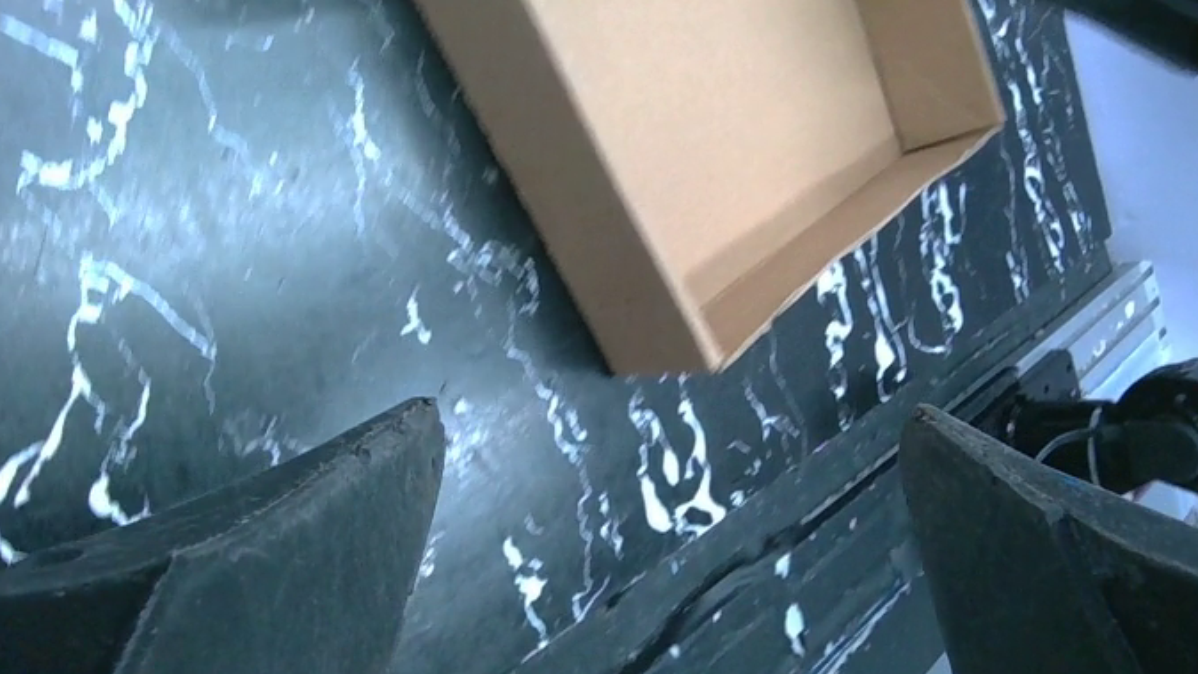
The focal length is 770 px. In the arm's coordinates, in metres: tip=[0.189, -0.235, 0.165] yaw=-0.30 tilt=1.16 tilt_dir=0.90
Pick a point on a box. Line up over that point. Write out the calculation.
Box: at (713, 45)
Where the gripper would land: (395, 425)
Error right in the picture: about 0.137 m
Error up in the picture: about 0.182 m
Picture right, in the arm's axes = (cos(yaw), sin(yaw)) = (cos(-0.30), sin(-0.30)) = (0.955, -0.296)
Picture up, in the arm's axes = (-sin(yaw), cos(yaw)) = (0.296, 0.955)
Move = error right * picture right + error up * picture up = 0.137 * (0.955, -0.296) + 0.182 * (0.296, 0.955) = (0.185, 0.133) m
New position = tip + move = (0.189, -0.235) + (0.185, 0.133) = (0.374, -0.102) m
Distance to move = sqrt(0.185^2 + 0.133^2) = 0.228 m
Lined up already (within 0.02 m)? 0.228 >= 0.02, so no
